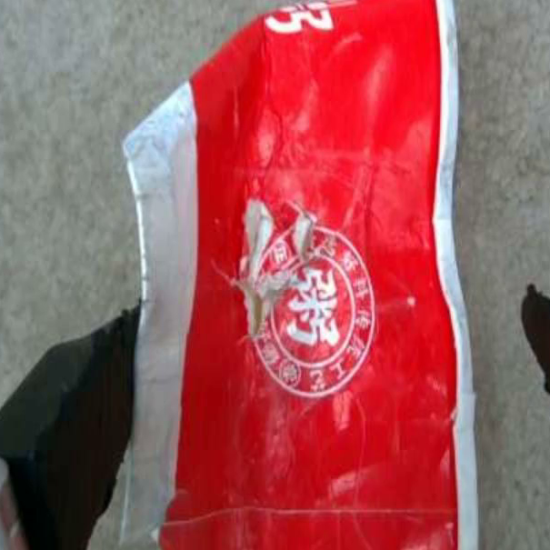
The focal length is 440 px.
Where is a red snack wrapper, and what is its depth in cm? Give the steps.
Location: (305, 463)
Opposite edges: (143, 291), (460, 291)
Size in the image = 460 - 143 = 317 px
Physical size: about 8.8 cm
Depth = focal length * physical size / size in the image = 440 * 8.8 / 317 = 12.2 cm
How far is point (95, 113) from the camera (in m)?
0.187
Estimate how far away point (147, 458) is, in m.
0.111
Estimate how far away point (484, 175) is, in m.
0.148
